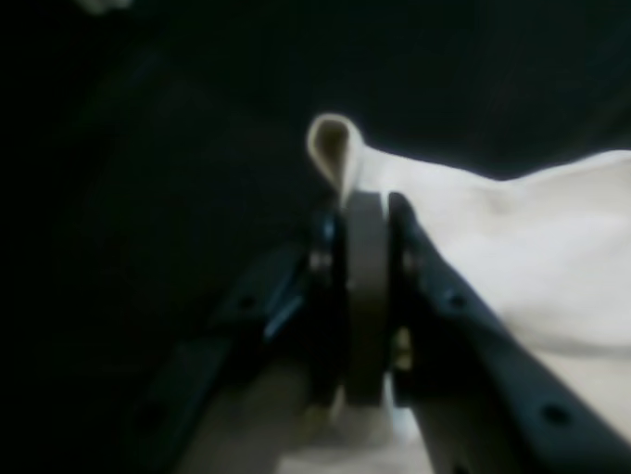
Quick one: depth of point [229, 206]? ~9.1 in.
How much distance separates the camera from point [181, 453]? ~2.3 in.
How far back from the lens is point [195, 153]? ~9.4 in.
